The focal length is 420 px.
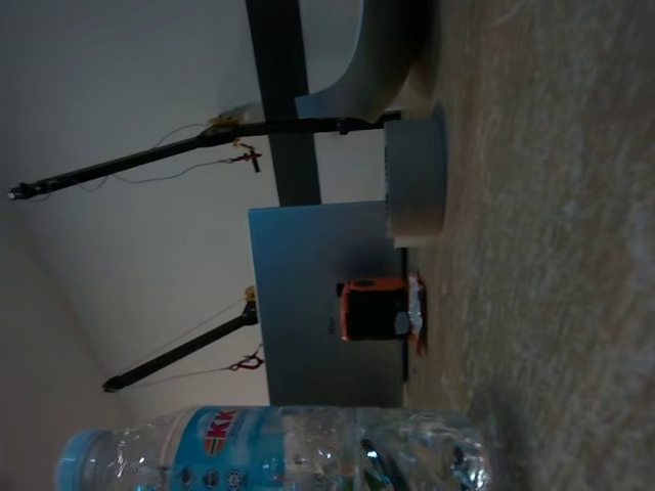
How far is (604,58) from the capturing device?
2.96 inches

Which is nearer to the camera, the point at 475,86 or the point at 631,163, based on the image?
the point at 631,163

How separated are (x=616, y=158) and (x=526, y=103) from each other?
1.74 inches

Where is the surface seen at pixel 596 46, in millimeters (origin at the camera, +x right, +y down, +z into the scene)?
(50, -38, 78)

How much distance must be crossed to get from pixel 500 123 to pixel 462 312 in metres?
0.061

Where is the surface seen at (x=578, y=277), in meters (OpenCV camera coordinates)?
(0.050, 0.006, 0.084)

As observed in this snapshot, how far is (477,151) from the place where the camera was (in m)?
0.156

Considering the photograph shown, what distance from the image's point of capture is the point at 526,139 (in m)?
0.079

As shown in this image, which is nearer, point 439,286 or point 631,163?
point 631,163

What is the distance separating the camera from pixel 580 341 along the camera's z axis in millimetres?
82

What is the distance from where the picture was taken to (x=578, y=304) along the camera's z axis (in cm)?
8.3

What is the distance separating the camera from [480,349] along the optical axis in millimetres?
104

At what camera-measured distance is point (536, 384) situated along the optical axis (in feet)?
0.231

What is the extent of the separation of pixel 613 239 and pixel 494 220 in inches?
1.05

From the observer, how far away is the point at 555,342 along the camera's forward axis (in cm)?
6.5

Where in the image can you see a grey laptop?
(317, 298)

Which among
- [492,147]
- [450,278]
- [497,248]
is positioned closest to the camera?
[497,248]
